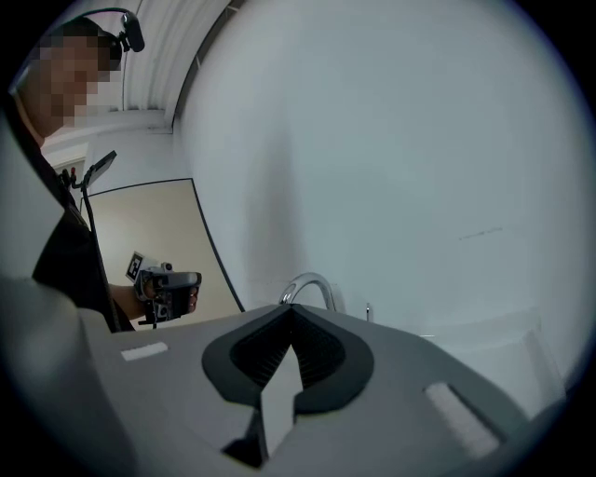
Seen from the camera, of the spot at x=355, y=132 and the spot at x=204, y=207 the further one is the spot at x=204, y=207.
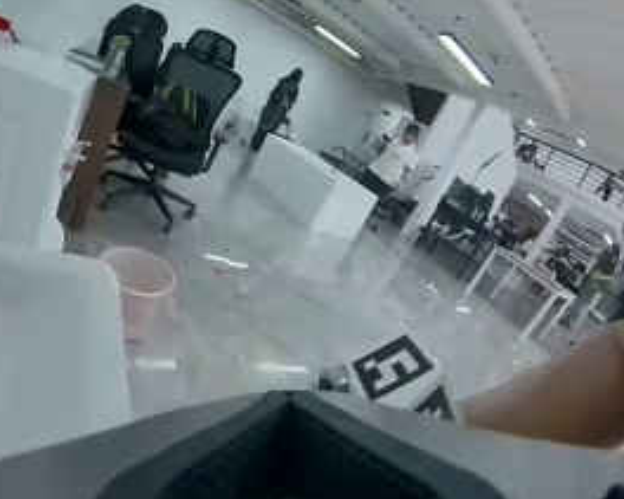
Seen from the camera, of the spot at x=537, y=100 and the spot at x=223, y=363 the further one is the spot at x=537, y=100.
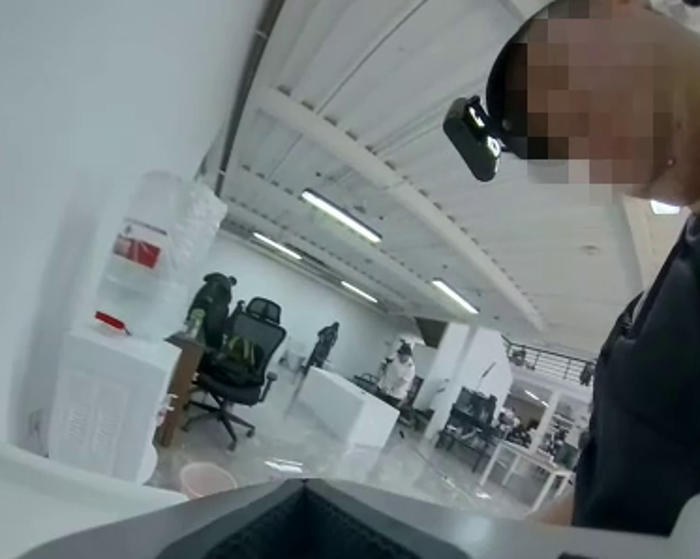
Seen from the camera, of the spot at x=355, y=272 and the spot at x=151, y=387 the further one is the spot at x=355, y=272.
